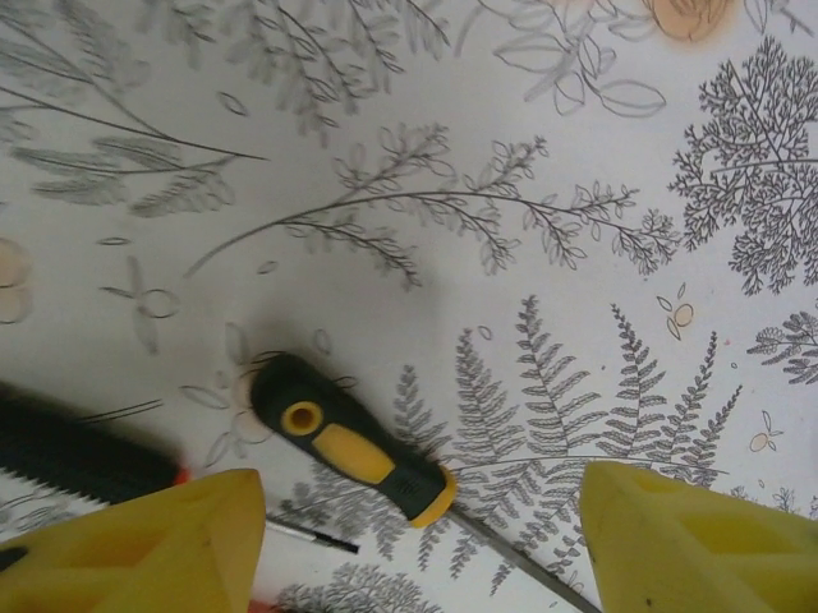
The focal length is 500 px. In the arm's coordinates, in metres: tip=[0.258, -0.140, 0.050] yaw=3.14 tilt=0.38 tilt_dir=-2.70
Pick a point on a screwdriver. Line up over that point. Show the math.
Screwdriver: pixel (297, 401)
Going straight down, the gripper lands at: (380, 418)
Error right in the image: about -0.019 m
Error up in the image: about 0.011 m
Image right, in the arm's axes = (cos(yaw), sin(yaw)) = (cos(3.14), sin(3.14)) = (-1.000, 0.002)
Image up, in the arm's axes = (-sin(yaw), cos(yaw)) = (-0.002, -1.000)
Move = error right * image right + error up * image up = -0.019 * (-1.000, 0.002) + 0.011 * (-0.002, -1.000) = (0.019, -0.011) m
Goal = tip + move = (0.258, -0.140) + (0.019, -0.011) = (0.277, -0.151) m
Length of the move = sqrt(0.019^2 + (-0.011)^2) = 0.022 m
Already lined up (within 0.02 m)? 0.022 >= 0.02, so no
